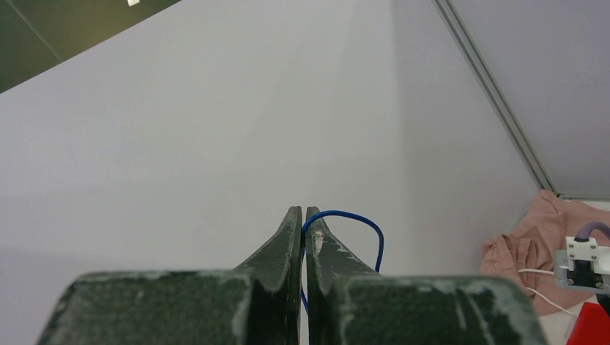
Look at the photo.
(1) Which is the far one, the spot at [111, 128] or the spot at [268, 119]?
Solution: the spot at [268, 119]
(2) Can you tell how far the spot at [191, 45] is from the camera, in inches?
Solution: 24.5 inches
(3) At what distance from the camera does the spot at [460, 262] appear, in inches?
Solution: 32.7 inches
(4) If I'm looking through this camera, how far away is the spot at [376, 114], in inches?
Solution: 30.1 inches
(5) How far does the spot at [191, 64] lie from the point of view of this shot, in inches?
Solution: 24.5 inches
